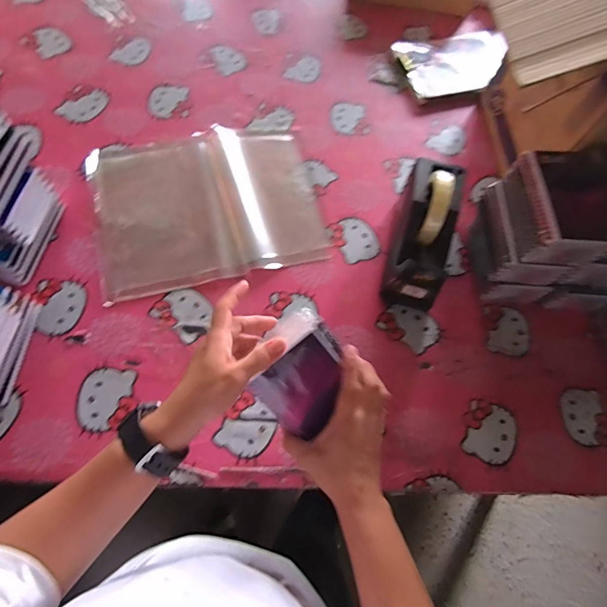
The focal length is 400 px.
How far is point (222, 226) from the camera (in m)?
0.604
